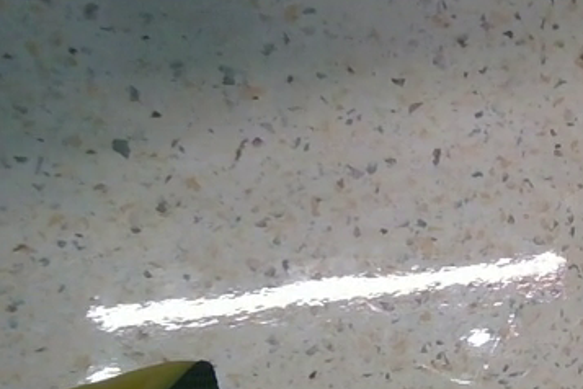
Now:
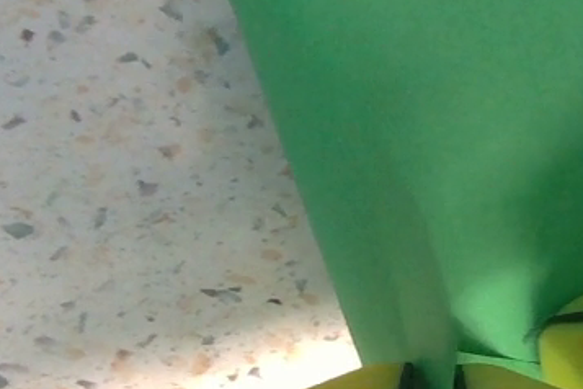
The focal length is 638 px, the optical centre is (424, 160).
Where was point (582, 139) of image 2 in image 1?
out of view
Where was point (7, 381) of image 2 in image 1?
out of view
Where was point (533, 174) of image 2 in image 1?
out of view
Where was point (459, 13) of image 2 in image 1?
out of view
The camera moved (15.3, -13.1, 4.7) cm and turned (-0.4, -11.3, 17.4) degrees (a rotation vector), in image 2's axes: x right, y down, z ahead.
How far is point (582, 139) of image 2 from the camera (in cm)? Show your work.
Same point in image 1: out of view, so can't triangulate
Estimated depth: about 11.9 cm
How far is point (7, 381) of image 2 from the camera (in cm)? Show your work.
Same point in image 1: out of view, so can't triangulate
Estimated depth: about 10.8 cm
